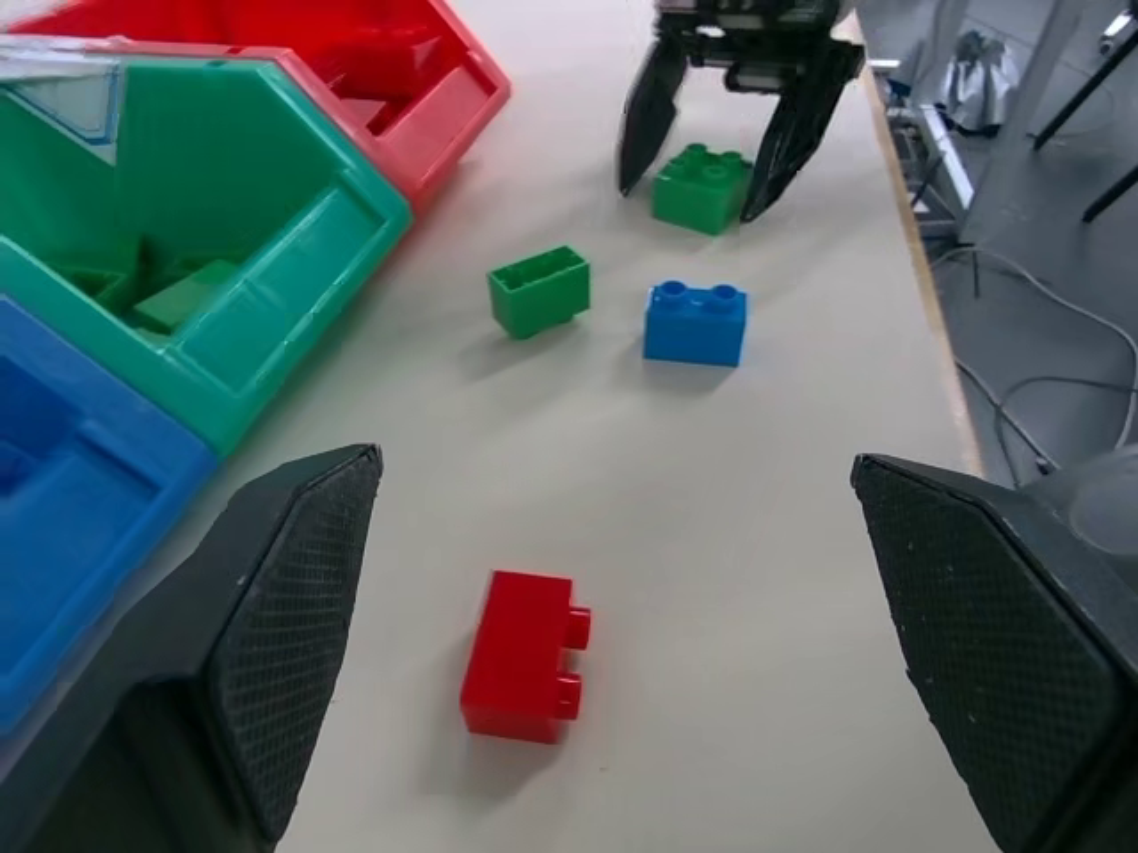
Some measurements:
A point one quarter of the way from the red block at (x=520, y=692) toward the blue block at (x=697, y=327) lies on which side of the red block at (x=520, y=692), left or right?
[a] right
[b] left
a
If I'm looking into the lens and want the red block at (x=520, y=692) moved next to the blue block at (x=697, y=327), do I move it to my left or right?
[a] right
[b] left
b
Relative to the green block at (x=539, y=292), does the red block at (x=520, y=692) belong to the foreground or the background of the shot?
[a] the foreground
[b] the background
a
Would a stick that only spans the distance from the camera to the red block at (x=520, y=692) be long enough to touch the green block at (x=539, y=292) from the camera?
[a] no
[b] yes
a
